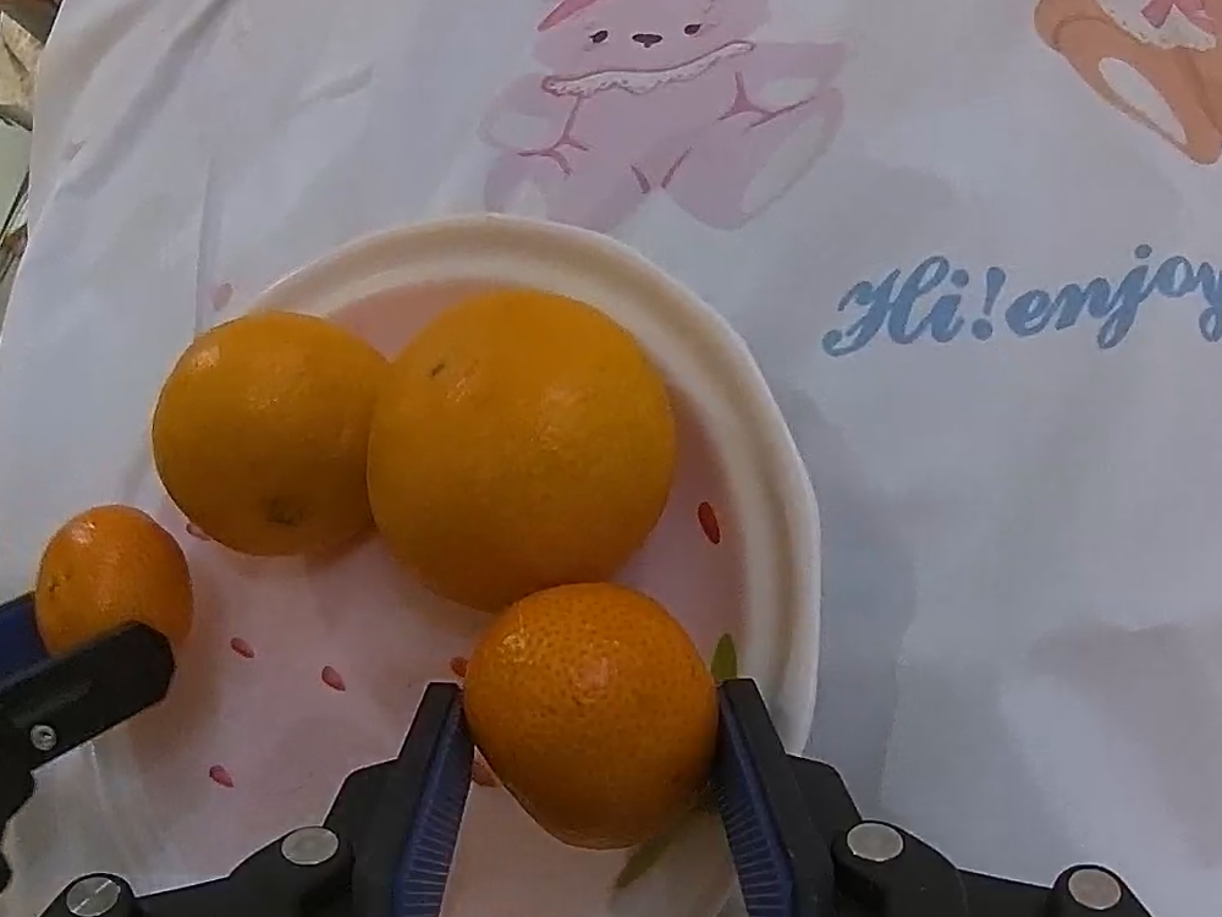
### the orange at [589, 695] how wide
a. 5 cm
b. 4 cm
b. 4 cm

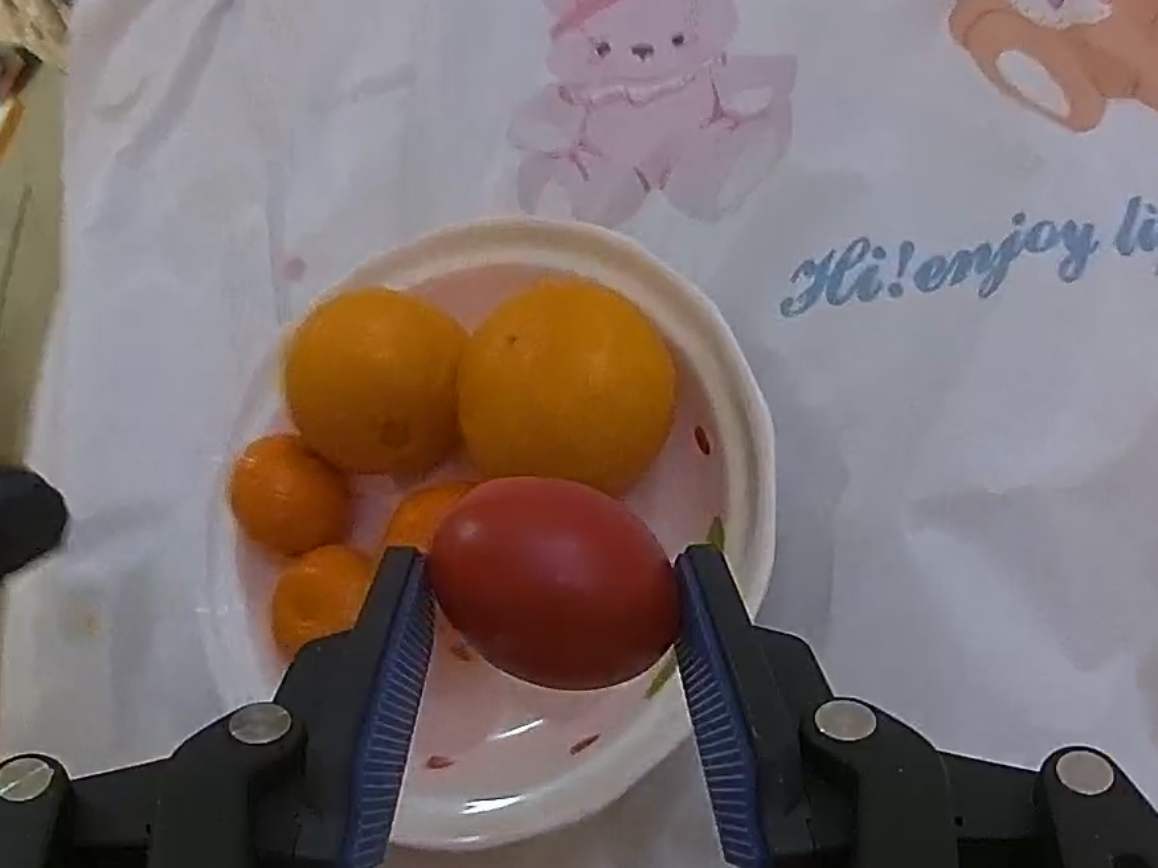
### the red tomato at [552, 578] how wide
a. 4 cm
b. 2 cm
a. 4 cm

